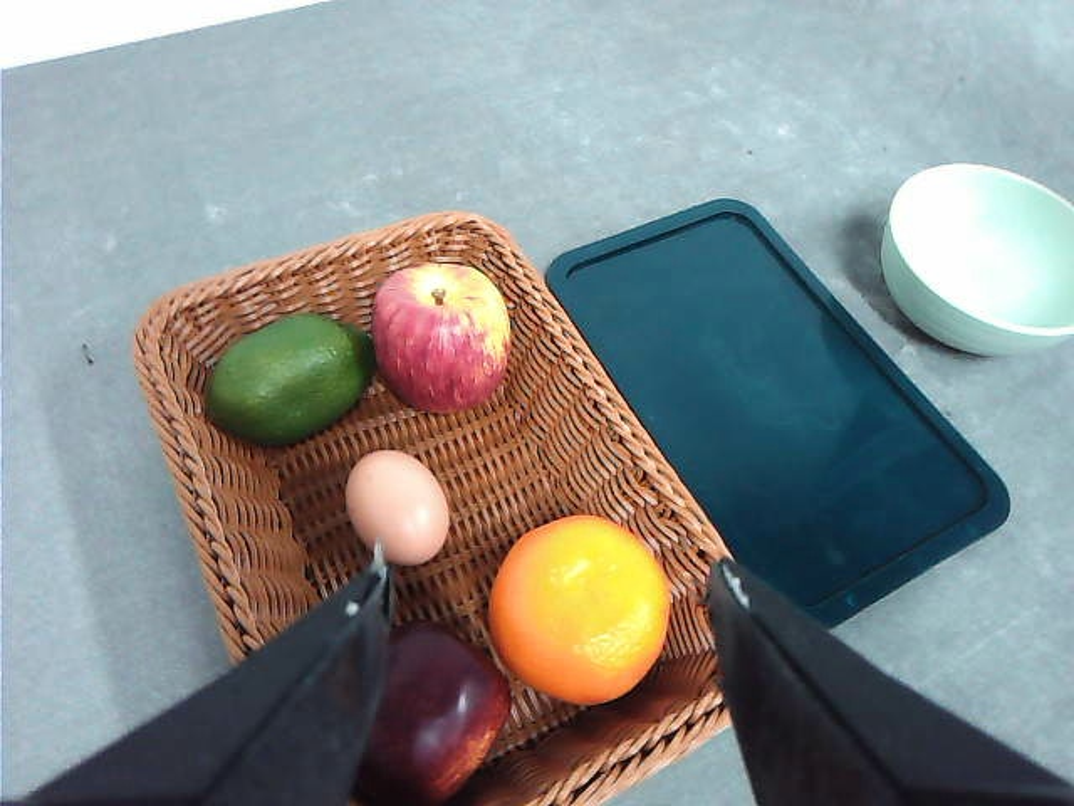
Can the camera see the red-and-yellow apple right now? Return a boolean.
True

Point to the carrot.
Not in this picture.

Point to a dark red apple, then give the depth in inches.
column 440, row 714, 11 inches

Where in the image do you see the pale tan egg, and how far from the camera (in inches)?
column 400, row 507, 14 inches

